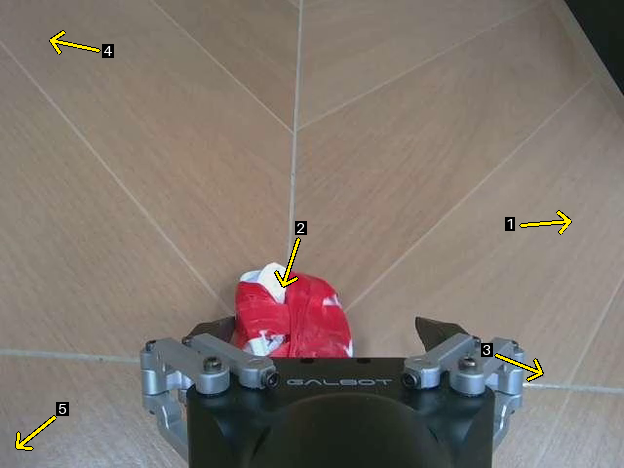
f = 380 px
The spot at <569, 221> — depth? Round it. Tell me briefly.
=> Around 33 centimetres.
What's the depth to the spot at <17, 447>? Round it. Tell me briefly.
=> Maybe 18 centimetres.
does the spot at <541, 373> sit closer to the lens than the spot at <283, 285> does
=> no
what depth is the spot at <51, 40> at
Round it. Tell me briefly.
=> Around 30 centimetres.
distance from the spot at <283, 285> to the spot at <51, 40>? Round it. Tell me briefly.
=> 28 centimetres or so.
